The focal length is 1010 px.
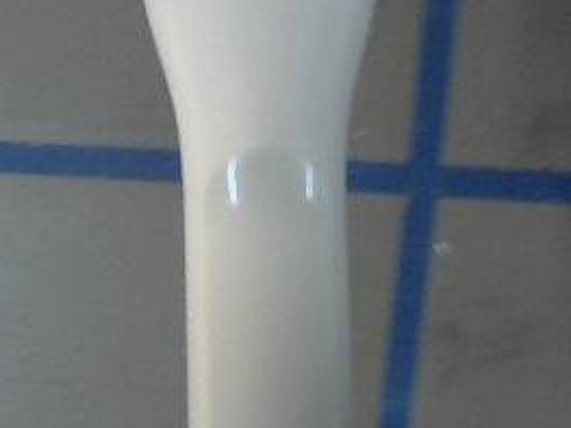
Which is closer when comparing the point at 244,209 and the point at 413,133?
the point at 244,209

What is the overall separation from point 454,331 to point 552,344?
3.0 centimetres

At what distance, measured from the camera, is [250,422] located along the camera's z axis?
0.467ft

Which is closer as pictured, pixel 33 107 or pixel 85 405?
pixel 33 107

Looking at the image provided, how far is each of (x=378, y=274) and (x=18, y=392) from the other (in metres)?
0.12

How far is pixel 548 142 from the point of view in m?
0.30

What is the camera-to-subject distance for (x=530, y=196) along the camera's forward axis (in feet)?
1.01

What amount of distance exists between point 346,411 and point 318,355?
0.41 inches

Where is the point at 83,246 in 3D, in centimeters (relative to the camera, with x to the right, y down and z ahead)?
(-6.3, 1.0, 31.1)

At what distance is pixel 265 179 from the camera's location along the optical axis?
0.14 meters

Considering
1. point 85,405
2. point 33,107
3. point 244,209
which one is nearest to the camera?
point 244,209

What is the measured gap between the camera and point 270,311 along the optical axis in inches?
5.59

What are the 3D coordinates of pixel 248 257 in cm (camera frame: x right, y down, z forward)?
(-0.5, 0.6, 14.2)

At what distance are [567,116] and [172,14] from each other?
0.616 ft

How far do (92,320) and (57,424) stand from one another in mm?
38

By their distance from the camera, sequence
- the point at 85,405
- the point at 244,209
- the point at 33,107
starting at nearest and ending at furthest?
the point at 244,209 → the point at 33,107 → the point at 85,405

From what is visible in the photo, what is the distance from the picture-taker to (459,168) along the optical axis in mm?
307

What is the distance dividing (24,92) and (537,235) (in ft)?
0.53

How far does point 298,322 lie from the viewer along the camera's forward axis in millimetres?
143

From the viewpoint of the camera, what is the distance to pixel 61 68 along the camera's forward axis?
29.6 cm

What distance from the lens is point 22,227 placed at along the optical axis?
30.9cm

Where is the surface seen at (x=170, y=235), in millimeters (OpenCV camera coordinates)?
(-36, 7, 311)
